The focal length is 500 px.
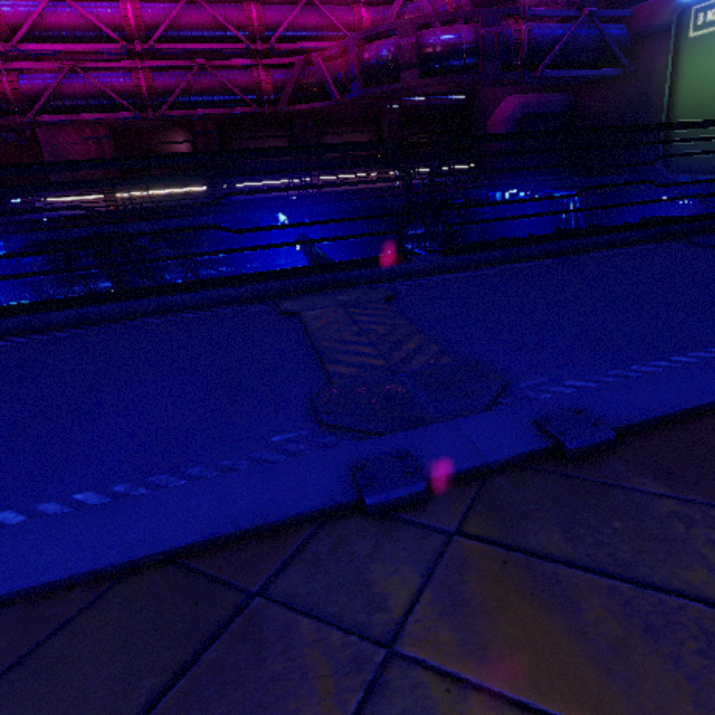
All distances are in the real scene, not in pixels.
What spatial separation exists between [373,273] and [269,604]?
4265 millimetres

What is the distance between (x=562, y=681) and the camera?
1113 mm

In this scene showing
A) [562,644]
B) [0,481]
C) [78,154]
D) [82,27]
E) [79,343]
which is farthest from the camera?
[78,154]

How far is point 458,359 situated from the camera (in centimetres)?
319

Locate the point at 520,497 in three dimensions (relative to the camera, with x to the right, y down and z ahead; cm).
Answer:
(59, 49, 171)

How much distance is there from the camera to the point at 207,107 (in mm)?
24801

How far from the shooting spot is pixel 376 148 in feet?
16.7

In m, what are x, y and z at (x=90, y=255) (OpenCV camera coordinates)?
(-8.27, -3.25, 16.65)

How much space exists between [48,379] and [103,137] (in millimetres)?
26384

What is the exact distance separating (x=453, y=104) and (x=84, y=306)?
28916 millimetres

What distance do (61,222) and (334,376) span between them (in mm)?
19018

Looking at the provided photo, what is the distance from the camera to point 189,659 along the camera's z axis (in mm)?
1330

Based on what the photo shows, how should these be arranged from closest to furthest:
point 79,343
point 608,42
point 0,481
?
point 0,481, point 79,343, point 608,42

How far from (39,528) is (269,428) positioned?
103 centimetres

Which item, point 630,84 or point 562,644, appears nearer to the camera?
point 562,644

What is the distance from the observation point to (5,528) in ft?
6.22

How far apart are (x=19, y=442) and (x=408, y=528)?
225 centimetres

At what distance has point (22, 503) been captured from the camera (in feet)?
7.51

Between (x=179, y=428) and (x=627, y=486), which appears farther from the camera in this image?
(x=179, y=428)

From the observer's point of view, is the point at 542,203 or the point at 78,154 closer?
the point at 542,203

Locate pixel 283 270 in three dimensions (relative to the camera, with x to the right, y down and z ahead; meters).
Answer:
(-0.75, -0.92, 5.34)

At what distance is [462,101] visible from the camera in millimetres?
28028

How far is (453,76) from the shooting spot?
17350 mm
